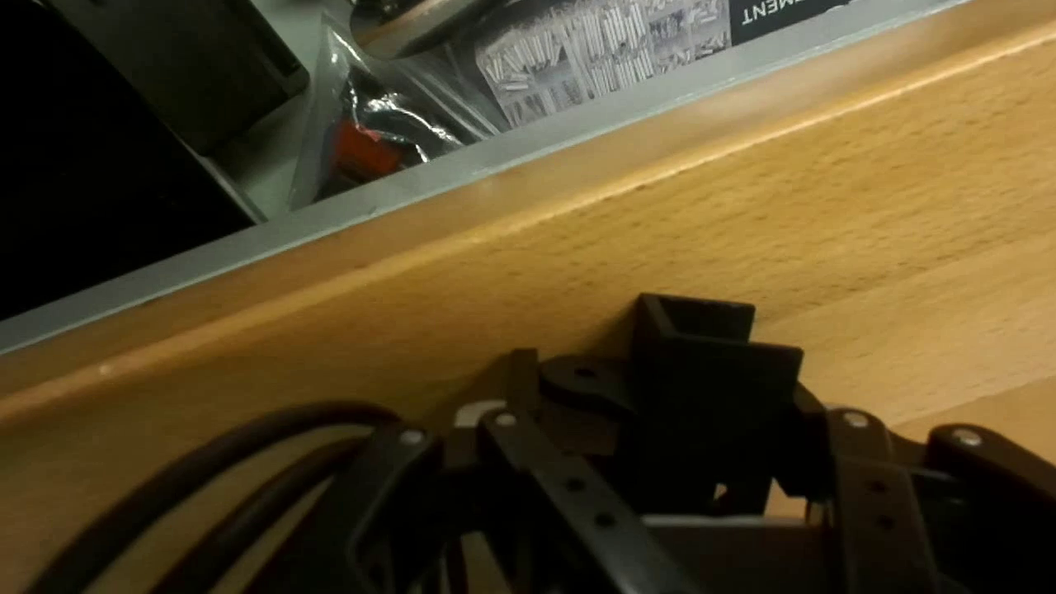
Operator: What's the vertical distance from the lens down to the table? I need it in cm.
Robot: 13.6 centimeters
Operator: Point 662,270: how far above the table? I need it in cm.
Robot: 0.0 centimeters
